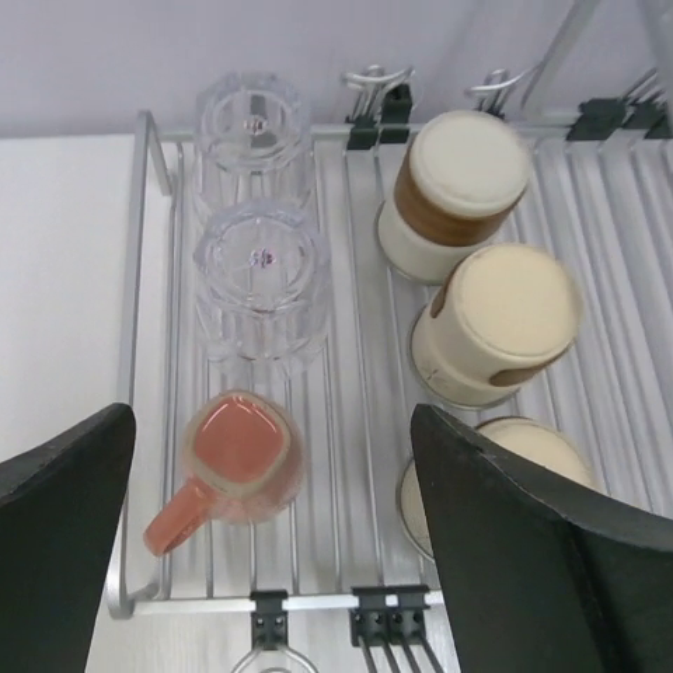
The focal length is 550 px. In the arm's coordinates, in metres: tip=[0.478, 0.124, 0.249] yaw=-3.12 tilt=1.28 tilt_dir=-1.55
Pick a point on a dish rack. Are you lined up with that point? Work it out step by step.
Dish rack: at (630, 209)
Going straight down, the gripper lands at: (275, 476)
Error right in the picture ≈ 0.279 m
Error up in the picture ≈ 0.227 m
Picture right, in the arm's axes = (cos(yaw), sin(yaw)) = (cos(-3.12), sin(-3.12)) = (-1.000, -0.022)
Picture up, in the arm's axes = (-sin(yaw), cos(yaw)) = (0.022, -1.000)
Move = error right * picture right + error up * picture up = 0.279 * (-1.000, -0.022) + 0.227 * (0.022, -1.000) = (-0.274, -0.233) m
Target = tip + move = (0.478, 0.124) + (-0.274, -0.233) = (0.204, -0.109) m
Distance to move = sqrt((-0.274)^2 + (-0.233)^2) = 0.360 m
Lined up (within 0.02 m)? 0.360 >= 0.02, so no
